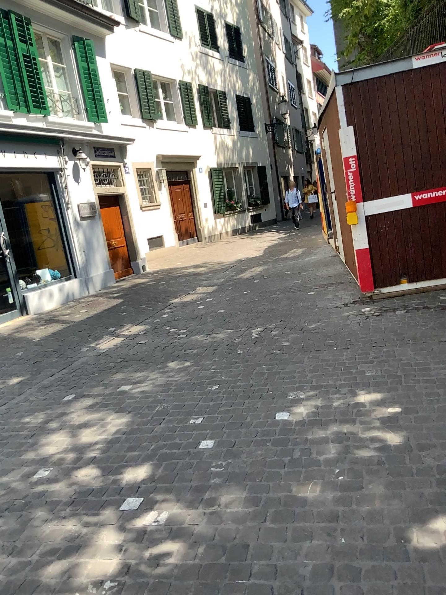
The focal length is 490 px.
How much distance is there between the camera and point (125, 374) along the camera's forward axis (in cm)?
454

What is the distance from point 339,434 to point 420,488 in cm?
63

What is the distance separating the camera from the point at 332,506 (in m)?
2.15

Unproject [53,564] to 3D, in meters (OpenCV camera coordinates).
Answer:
(-0.73, 1.15, 2.12)

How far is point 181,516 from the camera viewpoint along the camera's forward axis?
2.30 m

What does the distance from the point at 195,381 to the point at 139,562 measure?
206cm

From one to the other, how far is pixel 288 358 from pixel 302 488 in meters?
1.90

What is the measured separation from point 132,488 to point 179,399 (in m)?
1.14

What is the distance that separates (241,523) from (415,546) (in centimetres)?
72

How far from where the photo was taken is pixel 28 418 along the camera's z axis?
388 centimetres

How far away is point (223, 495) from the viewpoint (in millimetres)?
2395

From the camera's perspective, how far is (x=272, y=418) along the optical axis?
10.2 feet

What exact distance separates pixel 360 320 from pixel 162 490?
292 centimetres

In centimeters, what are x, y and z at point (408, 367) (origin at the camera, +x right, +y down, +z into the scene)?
(129, 50, 345)

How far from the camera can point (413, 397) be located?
2.99 meters

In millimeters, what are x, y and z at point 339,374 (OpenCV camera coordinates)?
(840, 571, 3598)

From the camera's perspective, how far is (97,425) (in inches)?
138

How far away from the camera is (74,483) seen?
2768 mm
